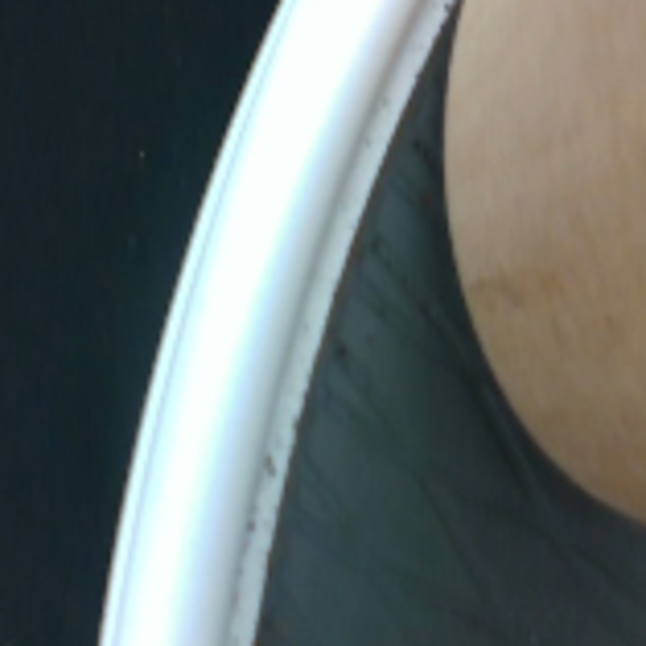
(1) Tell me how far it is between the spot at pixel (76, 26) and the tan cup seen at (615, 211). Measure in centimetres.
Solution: I'd say 25.1 cm.
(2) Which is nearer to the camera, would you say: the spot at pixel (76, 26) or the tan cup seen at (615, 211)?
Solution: The tan cup seen at (615, 211), I think.
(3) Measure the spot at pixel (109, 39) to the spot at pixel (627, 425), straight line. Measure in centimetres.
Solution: roughly 24.0 cm
